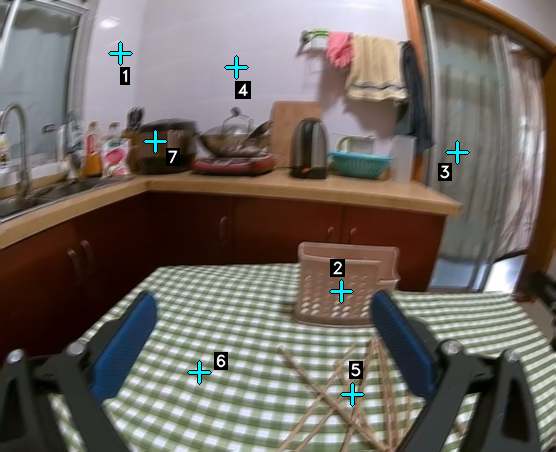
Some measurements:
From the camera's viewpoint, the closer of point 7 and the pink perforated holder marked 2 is the pink perforated holder marked 2.
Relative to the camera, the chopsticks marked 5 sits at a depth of 29.8 cm.
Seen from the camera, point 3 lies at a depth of 135.9 cm.
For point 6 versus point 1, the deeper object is point 1.
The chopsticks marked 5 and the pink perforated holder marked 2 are 18.2 cm apart.
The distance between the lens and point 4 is 121.5 cm.
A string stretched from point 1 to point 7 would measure 88.1 cm.
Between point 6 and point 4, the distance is 141.8 cm.
